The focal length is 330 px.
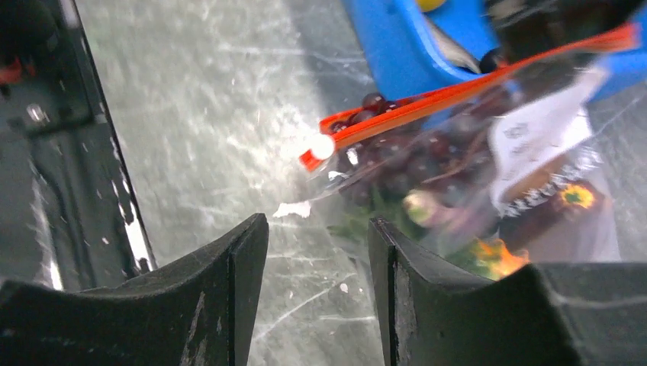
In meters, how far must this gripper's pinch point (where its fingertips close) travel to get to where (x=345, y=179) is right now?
0.078

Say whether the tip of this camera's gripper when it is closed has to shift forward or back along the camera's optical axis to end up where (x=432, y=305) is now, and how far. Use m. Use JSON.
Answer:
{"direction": "back", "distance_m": 0.099}

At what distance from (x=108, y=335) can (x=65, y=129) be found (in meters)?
0.319

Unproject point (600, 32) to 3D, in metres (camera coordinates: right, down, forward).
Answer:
(0.130, -0.072, 0.157)

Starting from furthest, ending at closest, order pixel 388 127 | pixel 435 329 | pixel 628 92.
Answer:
pixel 628 92, pixel 388 127, pixel 435 329

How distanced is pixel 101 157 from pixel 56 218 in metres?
0.059

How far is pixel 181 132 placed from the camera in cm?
31.1

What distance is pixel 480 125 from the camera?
17.9 centimetres

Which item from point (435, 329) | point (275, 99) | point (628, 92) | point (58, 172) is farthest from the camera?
point (628, 92)

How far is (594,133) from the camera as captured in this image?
437 millimetres

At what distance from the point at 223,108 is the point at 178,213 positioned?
114 millimetres

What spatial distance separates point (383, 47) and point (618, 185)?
13.73 inches

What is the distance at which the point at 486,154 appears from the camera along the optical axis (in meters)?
0.173

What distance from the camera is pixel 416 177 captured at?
0.659ft

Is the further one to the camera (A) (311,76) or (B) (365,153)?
(A) (311,76)

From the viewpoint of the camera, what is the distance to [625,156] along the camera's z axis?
1.420ft

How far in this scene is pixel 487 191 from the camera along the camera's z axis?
0.599 feet

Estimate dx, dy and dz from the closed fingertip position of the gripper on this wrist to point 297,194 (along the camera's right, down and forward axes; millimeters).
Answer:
(-24, -7, 164)

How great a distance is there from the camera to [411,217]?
7.93 inches

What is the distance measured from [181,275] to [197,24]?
0.362 m

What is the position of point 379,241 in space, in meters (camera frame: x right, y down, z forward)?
(0.017, 0.020, 0.111)

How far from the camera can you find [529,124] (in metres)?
0.166

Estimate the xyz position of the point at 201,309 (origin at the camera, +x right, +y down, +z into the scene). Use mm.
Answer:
(-27, 27, 70)

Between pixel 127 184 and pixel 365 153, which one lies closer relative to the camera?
pixel 365 153

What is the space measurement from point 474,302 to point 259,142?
0.300 metres

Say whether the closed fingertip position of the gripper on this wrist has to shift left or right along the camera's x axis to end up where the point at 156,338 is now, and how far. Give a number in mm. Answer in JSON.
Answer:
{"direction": "left", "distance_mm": 23}

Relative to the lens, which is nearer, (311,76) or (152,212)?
(152,212)
